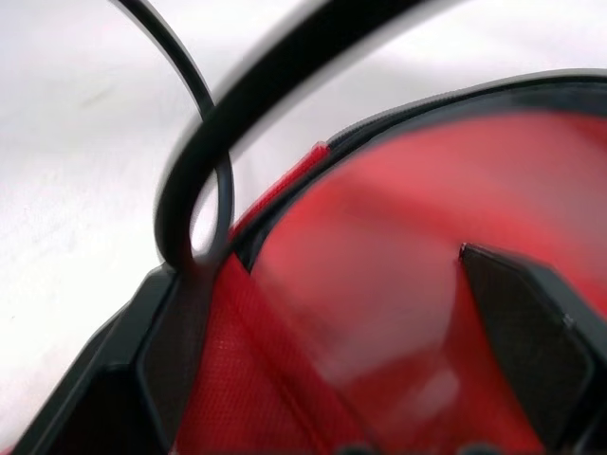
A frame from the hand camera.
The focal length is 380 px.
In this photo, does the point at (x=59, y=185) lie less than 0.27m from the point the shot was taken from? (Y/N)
Y
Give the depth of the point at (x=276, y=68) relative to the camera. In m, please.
0.071m
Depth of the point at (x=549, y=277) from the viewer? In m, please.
0.074m
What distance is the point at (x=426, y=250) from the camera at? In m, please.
0.105m
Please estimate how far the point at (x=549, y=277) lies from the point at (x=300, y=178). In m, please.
0.064m
